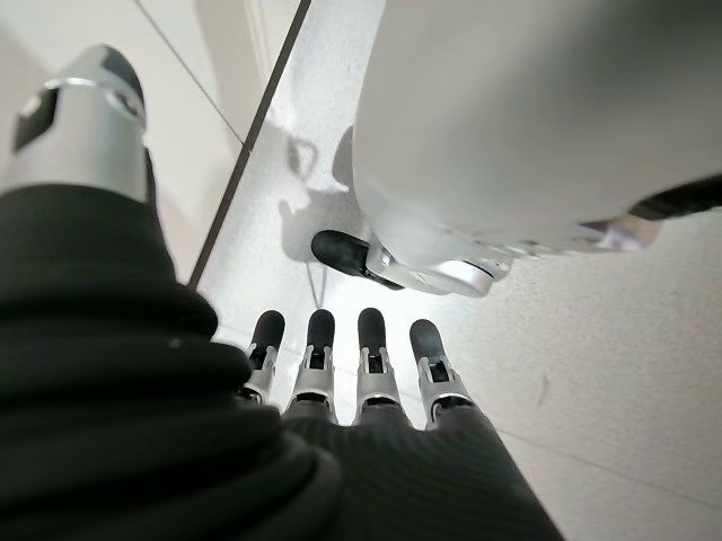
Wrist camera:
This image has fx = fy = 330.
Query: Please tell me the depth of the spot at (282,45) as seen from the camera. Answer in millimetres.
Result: 506
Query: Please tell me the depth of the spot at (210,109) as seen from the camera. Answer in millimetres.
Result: 385
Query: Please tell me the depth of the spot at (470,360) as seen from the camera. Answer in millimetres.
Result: 562
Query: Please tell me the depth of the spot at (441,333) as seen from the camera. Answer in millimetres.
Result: 563
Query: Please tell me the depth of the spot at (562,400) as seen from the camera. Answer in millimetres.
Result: 559
